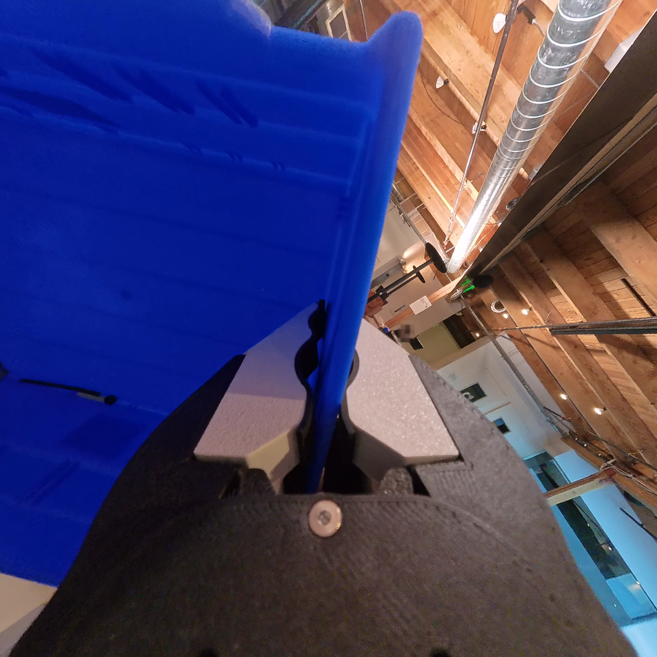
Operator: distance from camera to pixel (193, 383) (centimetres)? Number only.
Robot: 20.1
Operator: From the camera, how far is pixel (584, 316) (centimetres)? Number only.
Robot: 364.4
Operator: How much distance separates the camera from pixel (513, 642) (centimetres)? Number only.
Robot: 3.7
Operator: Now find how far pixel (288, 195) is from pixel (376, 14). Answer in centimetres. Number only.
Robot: 581.0
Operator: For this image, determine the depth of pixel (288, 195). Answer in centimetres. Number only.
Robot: 15.1
